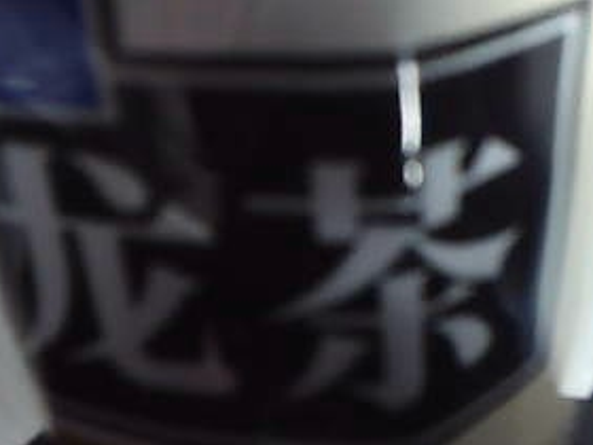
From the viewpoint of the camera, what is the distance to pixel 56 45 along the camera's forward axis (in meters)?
0.127

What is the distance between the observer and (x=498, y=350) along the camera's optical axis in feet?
0.313

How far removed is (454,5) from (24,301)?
0.113 metres

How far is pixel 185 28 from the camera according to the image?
4.98 inches

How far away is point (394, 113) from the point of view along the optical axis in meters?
0.066

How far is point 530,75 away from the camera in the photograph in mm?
134

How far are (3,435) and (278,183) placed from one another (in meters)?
0.265

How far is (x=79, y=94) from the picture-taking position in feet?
0.297

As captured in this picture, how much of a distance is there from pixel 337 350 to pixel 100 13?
0.083 m

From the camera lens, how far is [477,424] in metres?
0.065

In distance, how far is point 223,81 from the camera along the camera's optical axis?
0.085 meters

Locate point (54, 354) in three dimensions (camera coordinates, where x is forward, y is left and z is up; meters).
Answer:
(0.060, 0.015, -0.008)

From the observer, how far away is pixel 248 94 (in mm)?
70

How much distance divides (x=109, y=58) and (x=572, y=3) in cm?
9.9

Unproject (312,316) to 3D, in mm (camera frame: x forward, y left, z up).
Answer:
(55, -1, -5)

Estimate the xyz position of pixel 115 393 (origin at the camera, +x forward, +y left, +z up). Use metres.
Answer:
(0.060, 0.011, -0.010)
